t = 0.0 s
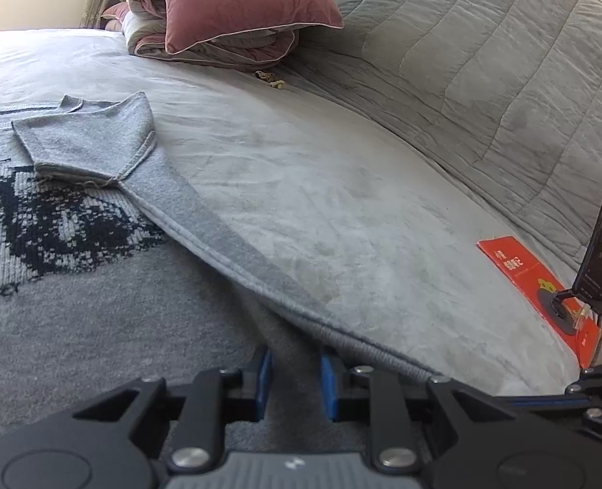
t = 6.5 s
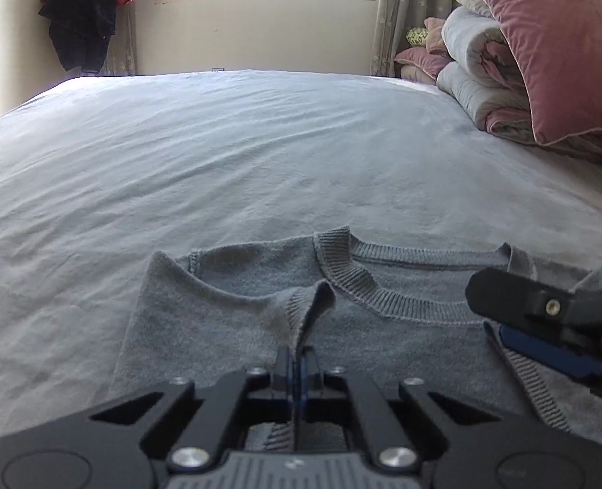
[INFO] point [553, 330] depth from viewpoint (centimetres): 9.3
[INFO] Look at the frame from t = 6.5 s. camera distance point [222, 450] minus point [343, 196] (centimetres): -30.0
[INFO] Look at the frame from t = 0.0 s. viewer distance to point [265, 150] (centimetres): 43.1
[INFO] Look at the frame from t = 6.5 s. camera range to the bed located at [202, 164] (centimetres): 41.9
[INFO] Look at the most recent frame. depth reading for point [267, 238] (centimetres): 29.1
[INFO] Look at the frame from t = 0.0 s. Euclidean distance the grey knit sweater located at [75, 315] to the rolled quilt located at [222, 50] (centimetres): 92.4
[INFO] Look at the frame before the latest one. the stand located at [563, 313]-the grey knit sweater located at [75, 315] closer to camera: grey knit sweater
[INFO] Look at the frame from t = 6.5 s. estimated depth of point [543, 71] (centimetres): 49.0
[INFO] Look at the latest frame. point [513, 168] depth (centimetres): 49.1
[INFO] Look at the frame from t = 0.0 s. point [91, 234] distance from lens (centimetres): 18.4
